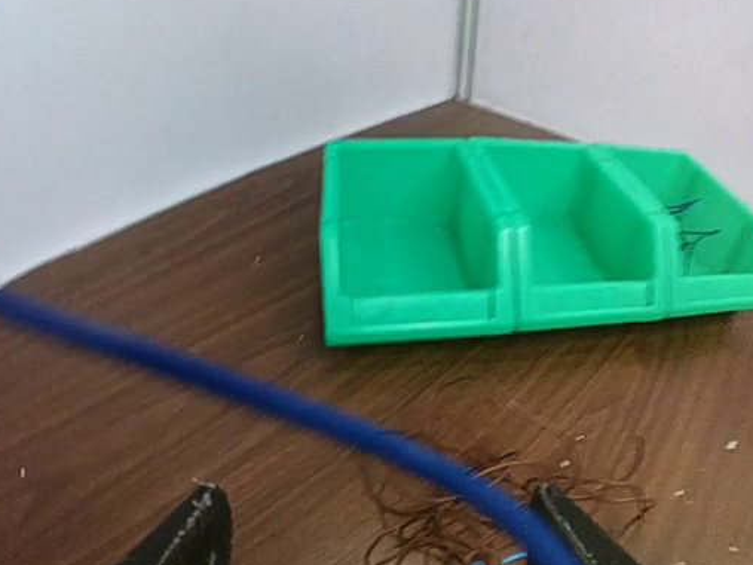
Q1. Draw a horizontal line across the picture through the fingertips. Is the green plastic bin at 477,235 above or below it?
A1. In the picture, the green plastic bin at 477,235 is above the fingertips.

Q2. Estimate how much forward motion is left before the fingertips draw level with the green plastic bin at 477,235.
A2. 27.3 cm or so.

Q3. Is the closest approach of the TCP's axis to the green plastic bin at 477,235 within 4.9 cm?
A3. no

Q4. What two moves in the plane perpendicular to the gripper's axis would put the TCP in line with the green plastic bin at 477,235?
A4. Go 7.2 cm to the right and 5.0 cm down.

